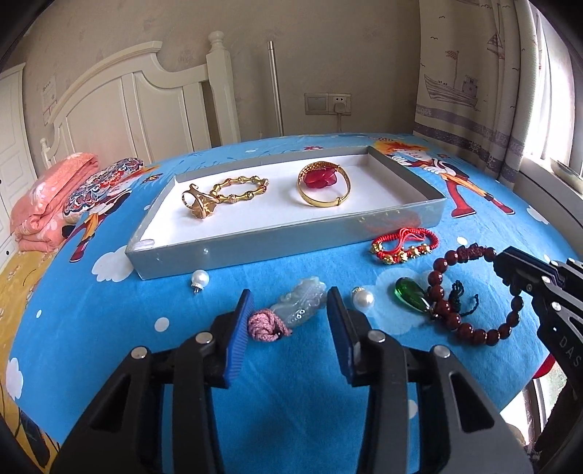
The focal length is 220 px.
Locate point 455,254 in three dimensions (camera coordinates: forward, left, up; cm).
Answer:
(12.8, -11.7, -1.0)

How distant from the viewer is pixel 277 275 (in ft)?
0.539

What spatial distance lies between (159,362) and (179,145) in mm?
949

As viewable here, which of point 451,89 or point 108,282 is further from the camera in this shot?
point 451,89

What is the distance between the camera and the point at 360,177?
281mm

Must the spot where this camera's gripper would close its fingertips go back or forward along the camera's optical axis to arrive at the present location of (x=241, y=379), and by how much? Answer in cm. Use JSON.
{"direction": "back", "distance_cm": 2.6}

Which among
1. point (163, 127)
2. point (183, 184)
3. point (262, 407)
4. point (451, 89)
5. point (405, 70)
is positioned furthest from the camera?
point (163, 127)

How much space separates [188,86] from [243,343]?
91.6 centimetres

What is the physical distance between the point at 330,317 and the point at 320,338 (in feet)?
0.067

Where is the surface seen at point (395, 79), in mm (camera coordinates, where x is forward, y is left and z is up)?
(625, -401, 612)

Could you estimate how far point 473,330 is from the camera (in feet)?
0.320

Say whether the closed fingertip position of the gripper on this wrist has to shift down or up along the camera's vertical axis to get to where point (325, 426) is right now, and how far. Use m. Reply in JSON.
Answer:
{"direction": "down", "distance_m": 0.056}

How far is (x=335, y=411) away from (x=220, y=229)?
18.4 centimetres

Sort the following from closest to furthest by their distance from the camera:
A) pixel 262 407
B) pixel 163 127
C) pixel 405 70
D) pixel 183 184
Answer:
pixel 262 407
pixel 183 184
pixel 405 70
pixel 163 127

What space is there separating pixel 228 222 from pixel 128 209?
20.5cm

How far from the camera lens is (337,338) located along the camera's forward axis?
9.5 cm

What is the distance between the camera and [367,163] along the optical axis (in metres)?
0.310

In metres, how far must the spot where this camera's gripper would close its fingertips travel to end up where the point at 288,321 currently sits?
0.022

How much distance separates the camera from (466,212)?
210mm

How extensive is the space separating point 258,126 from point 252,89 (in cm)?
15.4

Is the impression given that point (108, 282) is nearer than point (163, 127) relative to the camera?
Yes

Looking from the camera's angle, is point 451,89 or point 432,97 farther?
point 432,97

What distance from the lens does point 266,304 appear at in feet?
0.472

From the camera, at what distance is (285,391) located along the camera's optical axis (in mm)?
97

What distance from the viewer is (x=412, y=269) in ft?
0.508

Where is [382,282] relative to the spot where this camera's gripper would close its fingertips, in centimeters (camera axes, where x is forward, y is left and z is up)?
(1.9, -6.6, 0.4)

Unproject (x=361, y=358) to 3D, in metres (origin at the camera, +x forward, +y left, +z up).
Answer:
(0.070, -0.025, -0.043)
